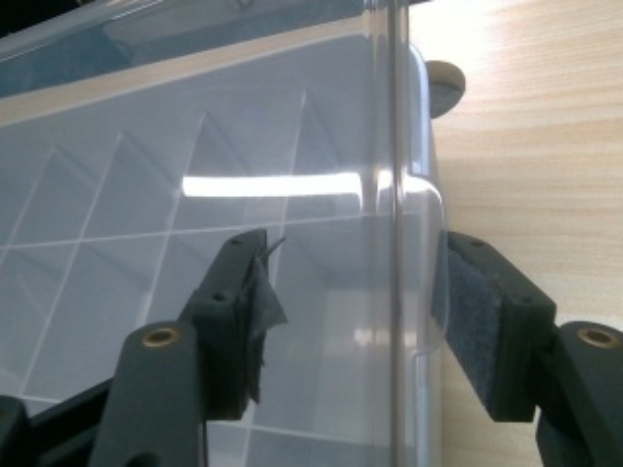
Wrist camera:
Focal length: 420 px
Question: Please estimate how far the surface at (561, 370) lies from the surface at (588, 292). Answer in meters.
Answer: 0.140

Question: I want to know how far the surface at (610, 255) is from the camera. Answer in meters.
Answer: 0.181

Question: Compute the depth of the surface at (588, 292) in camera coordinates. Answer in meters.
Answer: 0.180

